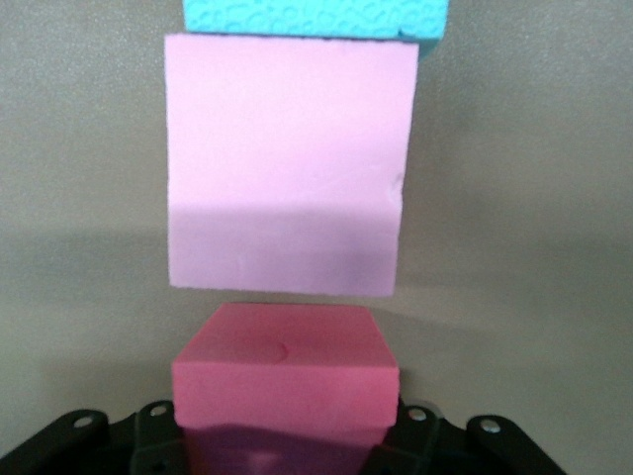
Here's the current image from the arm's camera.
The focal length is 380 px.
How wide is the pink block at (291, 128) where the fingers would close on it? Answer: ~5.8cm
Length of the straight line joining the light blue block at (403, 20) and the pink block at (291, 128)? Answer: ~3.6cm
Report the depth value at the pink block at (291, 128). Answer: ~9.4cm
